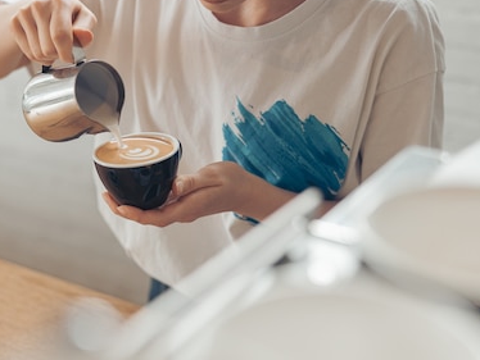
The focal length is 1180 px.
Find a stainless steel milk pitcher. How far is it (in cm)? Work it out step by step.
Position in the image: (73, 100)
Edge pixels: (23, 113), (122, 86)
Size in pixels = √((122 - 23)² + (113 - 86)²) = 103 px
Physical size ≈ 11.0 cm
Depth = focal length × physical size / size in pixels = 1180 × 11.0 / 103 = 126.0 cm
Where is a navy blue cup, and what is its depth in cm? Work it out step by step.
Position in the image: (141, 174)
Edge pixels: (107, 188), (181, 155)
Size in pixels = √((181 - 107)² + (188 - 155)²) = 81 px
Physical size ≈ 8.3 cm
Depth = focal length × physical size / size in pixels = 1180 × 8.3 / 81 = 120.9 cm
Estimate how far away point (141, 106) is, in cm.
144.6
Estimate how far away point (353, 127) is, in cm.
130.4
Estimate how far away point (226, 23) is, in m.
1.356
